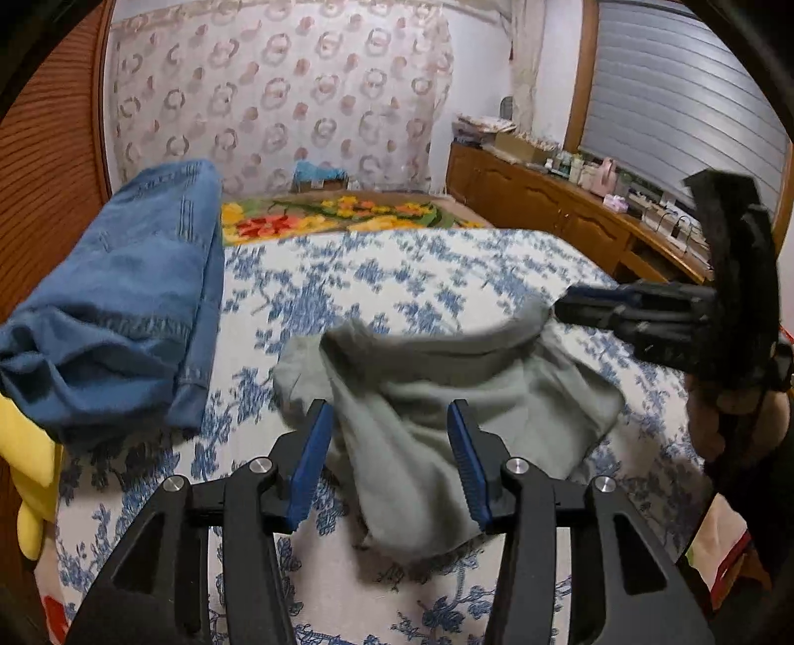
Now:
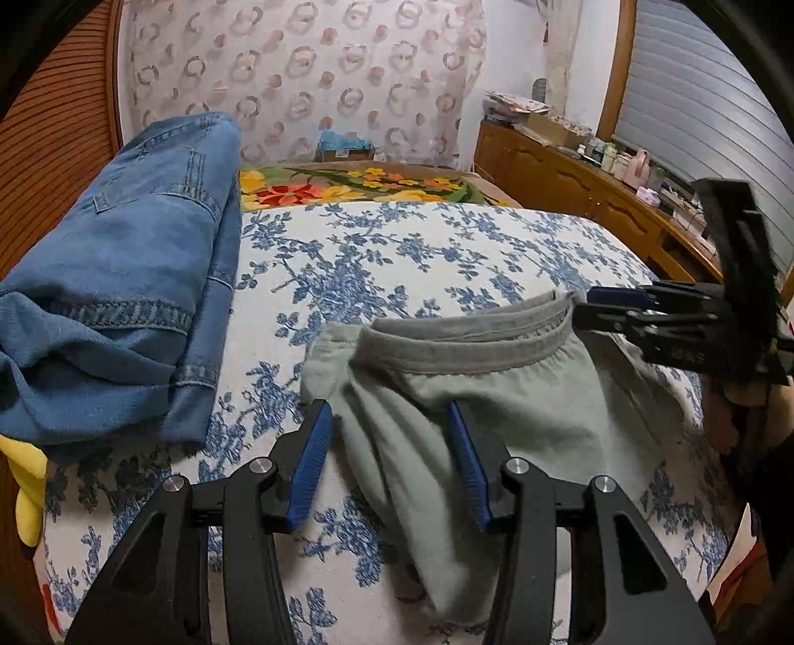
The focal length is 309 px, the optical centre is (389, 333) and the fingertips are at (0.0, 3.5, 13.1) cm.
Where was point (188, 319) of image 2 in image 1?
[187, 333]
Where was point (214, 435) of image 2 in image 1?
[207, 422]
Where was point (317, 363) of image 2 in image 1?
[284, 364]
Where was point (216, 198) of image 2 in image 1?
[204, 238]
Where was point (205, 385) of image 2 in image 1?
[200, 385]
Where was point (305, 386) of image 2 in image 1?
[276, 383]
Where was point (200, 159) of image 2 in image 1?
[189, 205]
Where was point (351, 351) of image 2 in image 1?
[309, 353]
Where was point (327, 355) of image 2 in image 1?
[292, 360]
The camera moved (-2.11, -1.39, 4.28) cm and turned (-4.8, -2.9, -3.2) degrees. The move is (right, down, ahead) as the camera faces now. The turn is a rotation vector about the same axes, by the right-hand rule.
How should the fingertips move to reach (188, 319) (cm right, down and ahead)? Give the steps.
In image 1: (187, 333)
Lens distortion: large, but it has little effect on this depth
Without the rotation = (187, 333) rotated by (4.8, 2.9, 3.2) degrees = (209, 297)
Shift in y = 297 − 319 = -22 px
Pixels from centre = 297 − 333 = -36 px
Depth = (focal length × move down − pixels from centre × move ahead) ÷ shift = (309 × (-1.39) − (-36) × 4.28) ÷ (-22) = (-429.51 − (-154.08)) ÷ (-22) = -275.43 ÷ (-22) = 12.5 cm
Right of the camera ≈ -9.6 cm
Down from the camera ≈ -0.7 cm
Offset = (right, down, depth) − fingertips = (-9.6, -0.7, 12.5) − (0.0, 3.5, 13.1) = (-9.6, -4.2, -0.6) cm
Between the fingers? no
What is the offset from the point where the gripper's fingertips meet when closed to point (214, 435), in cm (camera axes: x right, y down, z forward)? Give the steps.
In image 1: (207, 422)
Lens distortion: large, but it has little effect on this depth
Without the rotation = (207, 422) rotated by (4.8, 2.9, 3.2) degrees = (227, 383)
Shift in y = 383 − 435 = -52 px
Pixels from centre = 383 − 333 = 50 px
Depth = (focal length × move down − pixels from centre × move ahead) ÷ shift = (309 × (-1.39) − 50 × 4.28) ÷ (-52) = (-429.51 − 214) ÷ (-52) = -643.51 ÷ (-52) = 12.4 cm
Right of the camera ≈ -8.3 cm
Down from the camera ≈ 4.8 cm
Offset = (right, down, depth) − fingertips = (-8.3, 4.8, 12.4) − (0.0, 3.5, 13.1) = (-8.3, 1.3, -0.7) cm
Between the fingers? no
